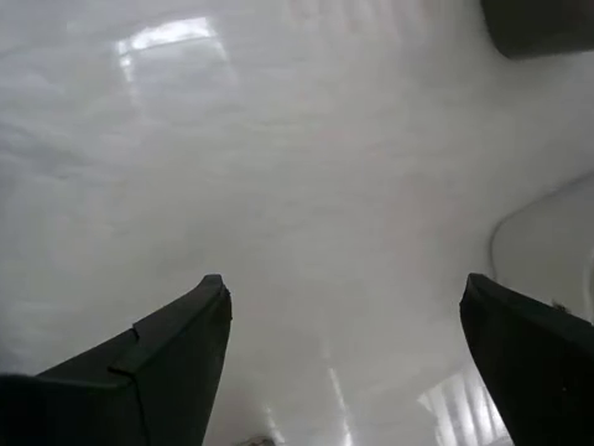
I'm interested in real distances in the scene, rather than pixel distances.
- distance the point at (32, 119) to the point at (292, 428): 250 millimetres
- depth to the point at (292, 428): 284 millimetres
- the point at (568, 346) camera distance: 66 millimetres
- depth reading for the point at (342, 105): 243 millimetres
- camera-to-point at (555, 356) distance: 69 millimetres
